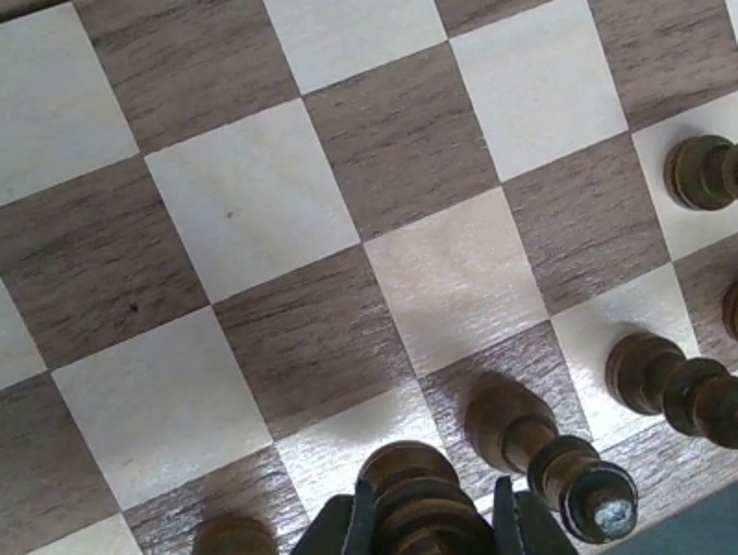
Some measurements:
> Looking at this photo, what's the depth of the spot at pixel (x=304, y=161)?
13.9 centimetres
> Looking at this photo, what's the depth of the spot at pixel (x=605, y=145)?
14.8 centimetres
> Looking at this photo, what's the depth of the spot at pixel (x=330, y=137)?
13.9 centimetres
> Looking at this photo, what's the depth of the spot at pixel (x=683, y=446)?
15.9 centimetres
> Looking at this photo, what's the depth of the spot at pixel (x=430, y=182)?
14.3 centimetres
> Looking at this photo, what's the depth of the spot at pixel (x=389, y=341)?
14.5 centimetres
